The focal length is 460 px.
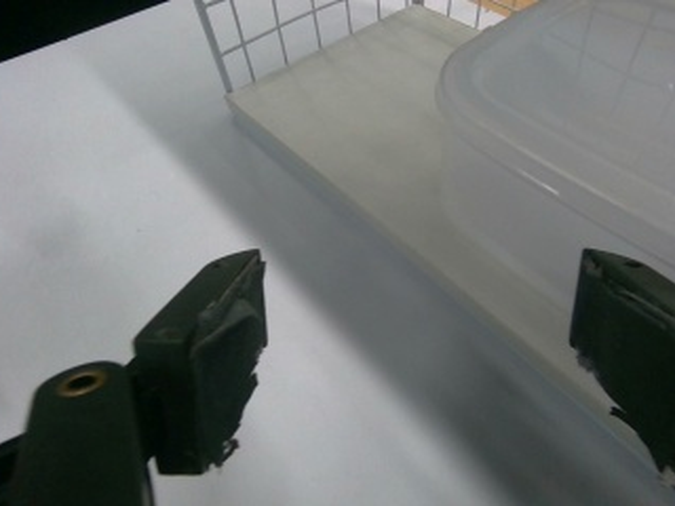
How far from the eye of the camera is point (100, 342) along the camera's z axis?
0.196m

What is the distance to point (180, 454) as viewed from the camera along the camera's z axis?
7.1 cm

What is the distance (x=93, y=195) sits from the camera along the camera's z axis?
250 millimetres

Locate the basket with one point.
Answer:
(249,41)

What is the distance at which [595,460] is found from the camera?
143mm

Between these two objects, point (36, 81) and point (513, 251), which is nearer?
point (513, 251)

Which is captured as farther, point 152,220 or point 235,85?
point 235,85

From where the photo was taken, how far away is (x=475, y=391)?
0.533 feet

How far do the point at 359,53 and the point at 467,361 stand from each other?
198 millimetres

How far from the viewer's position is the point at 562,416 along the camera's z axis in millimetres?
153

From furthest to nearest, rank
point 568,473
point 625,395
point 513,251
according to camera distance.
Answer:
1. point 513,251
2. point 568,473
3. point 625,395

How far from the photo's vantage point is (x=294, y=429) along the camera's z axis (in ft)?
0.538

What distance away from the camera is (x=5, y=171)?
26.8cm

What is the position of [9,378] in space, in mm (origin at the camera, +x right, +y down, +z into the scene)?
(-128, 49, 191)

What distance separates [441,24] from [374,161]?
0.136m

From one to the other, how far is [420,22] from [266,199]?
0.165 m

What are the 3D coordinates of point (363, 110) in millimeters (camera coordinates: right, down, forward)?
(14, -75, 242)

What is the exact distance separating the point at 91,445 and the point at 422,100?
227 mm
